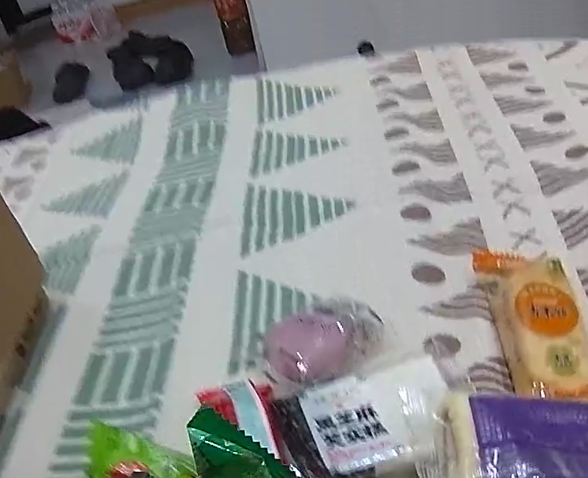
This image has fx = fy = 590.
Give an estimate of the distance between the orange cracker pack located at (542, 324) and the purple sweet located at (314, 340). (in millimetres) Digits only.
104

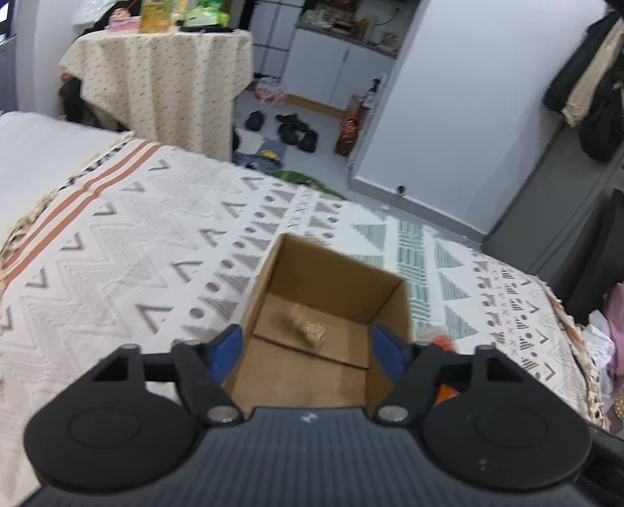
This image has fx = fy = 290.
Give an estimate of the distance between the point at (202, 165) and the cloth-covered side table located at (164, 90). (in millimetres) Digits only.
278

